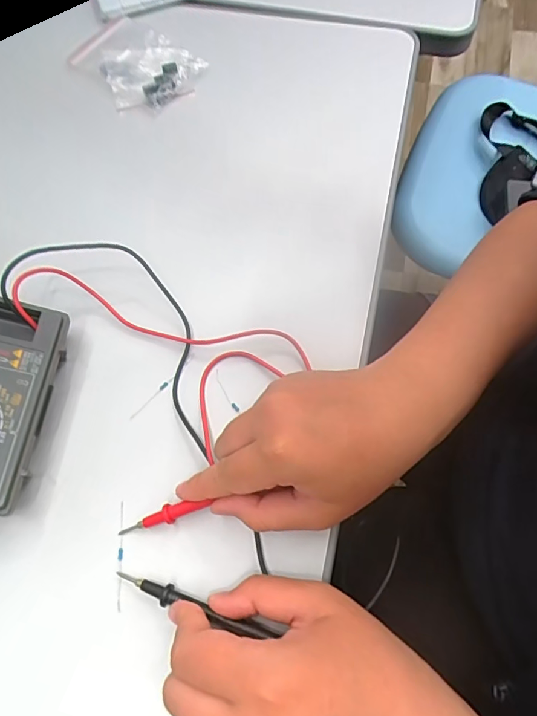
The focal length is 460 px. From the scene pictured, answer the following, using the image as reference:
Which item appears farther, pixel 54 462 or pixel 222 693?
pixel 54 462

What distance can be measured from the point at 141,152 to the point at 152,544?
33.9 cm

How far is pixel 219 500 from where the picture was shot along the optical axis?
0.814 feet

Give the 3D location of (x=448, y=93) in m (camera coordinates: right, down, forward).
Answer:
(0.257, -0.377, 0.662)

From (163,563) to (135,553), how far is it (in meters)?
0.02

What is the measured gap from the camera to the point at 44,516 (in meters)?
0.27

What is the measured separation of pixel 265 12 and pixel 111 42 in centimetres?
13.7

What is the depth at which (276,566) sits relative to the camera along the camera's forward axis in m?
0.26

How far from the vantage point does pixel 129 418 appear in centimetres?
29.3

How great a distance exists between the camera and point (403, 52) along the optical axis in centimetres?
41.6

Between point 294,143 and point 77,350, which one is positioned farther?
point 294,143

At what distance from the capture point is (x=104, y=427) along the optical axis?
0.954 feet

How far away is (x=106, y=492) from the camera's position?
276 millimetres

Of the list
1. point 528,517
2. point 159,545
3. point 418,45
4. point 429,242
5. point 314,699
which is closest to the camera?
point 314,699

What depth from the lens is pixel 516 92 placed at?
2.280 feet

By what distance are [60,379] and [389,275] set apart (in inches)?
34.09

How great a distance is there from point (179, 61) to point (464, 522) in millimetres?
435

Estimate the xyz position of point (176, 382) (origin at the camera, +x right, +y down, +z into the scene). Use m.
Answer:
(-0.060, 0.016, 0.299)

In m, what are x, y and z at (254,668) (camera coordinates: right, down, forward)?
(-0.005, 0.124, 0.183)

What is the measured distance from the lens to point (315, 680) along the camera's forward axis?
0.600ft

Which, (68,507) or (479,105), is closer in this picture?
(68,507)

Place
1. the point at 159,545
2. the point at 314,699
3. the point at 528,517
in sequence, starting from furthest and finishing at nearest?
the point at 528,517 > the point at 159,545 > the point at 314,699

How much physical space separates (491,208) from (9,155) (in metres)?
0.60
